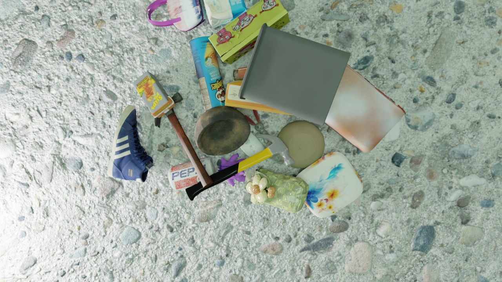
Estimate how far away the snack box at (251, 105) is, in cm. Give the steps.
Edges: (225, 104), (289, 114)
Real size across the line of sight ≈ 18.7 cm
Size in pixels = √((289 − 225)² + (114 − 104)²) = 65 px
Focal length ≈ 360 px
Depth = focal length × real size / size in pixels = 360 × 18.7 / 65 = 103.6 cm
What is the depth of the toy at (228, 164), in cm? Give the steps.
Edges: (233, 154), (233, 186)
Real size across the line of sight ≈ 9.8 cm
Size in pixels = 186 − 154 = 32 px
Depth = focal length × real size / size in pixels = 360 × 9.8 / 32 = 110.3 cm
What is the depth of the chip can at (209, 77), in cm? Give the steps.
Edges: (199, 37), (216, 106)
Real size across the line of sight ≈ 21.3 cm
Size in pixels = √((216 − 199)² + (106 − 37)²) = 71 px
Depth = focal length × real size / size in pixels = 360 × 21.3 / 71 = 108.0 cm
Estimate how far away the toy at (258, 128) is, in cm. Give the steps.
Edges: (252, 110), (269, 144)
Real size across the line of sight ≈ 11.9 cm
Size in pixels = √((269 − 252)² + (144 − 110)²) = 38 px
Depth = focal length × real size / size in pixels = 360 × 11.9 / 38 = 112.7 cm
